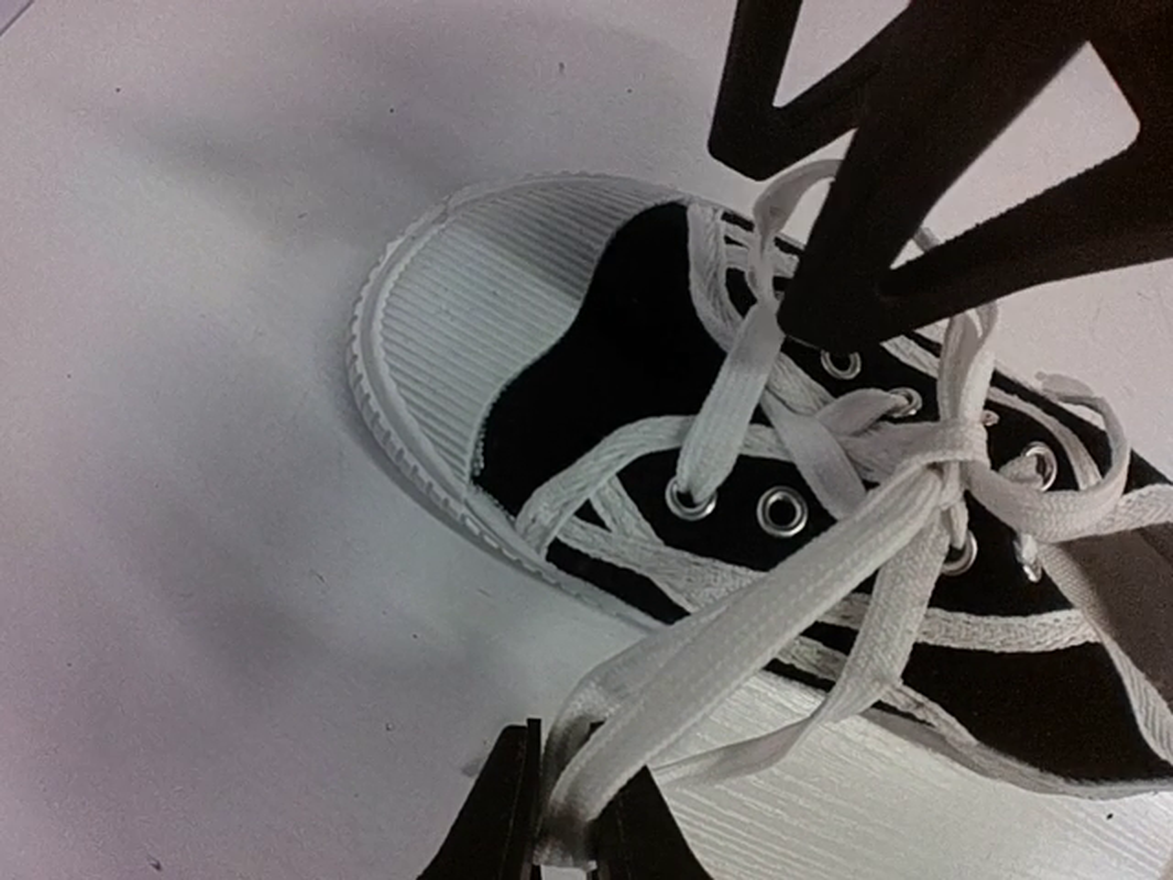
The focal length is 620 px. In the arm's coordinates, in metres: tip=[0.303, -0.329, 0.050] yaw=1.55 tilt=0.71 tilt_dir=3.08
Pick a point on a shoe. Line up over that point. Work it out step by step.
Shoe: at (576, 367)
Spot straight below the gripper: (573, 744)
Offset right in the picture: about 0.001 m
Offset up in the picture: about 0.068 m
Picture right, in the arm's axes = (cos(yaw), sin(yaw)) = (cos(1.55), sin(1.55)) = (0.021, 1.000)
Picture up, in the arm's axes = (-sin(yaw), cos(yaw)) = (-1.000, 0.021)
Move = offset right * picture right + offset up * picture up = 0.001 * (0.021, 1.000) + 0.068 * (-1.000, 0.021) = (-0.068, 0.002) m
Target = tip + move = (0.303, -0.329) + (-0.068, 0.002) = (0.235, -0.327) m
Length of the move = sqrt((-0.068)^2 + 0.002^2) = 0.068 m
Lined up already (within 0.02 m)? 0.068 >= 0.02, so no
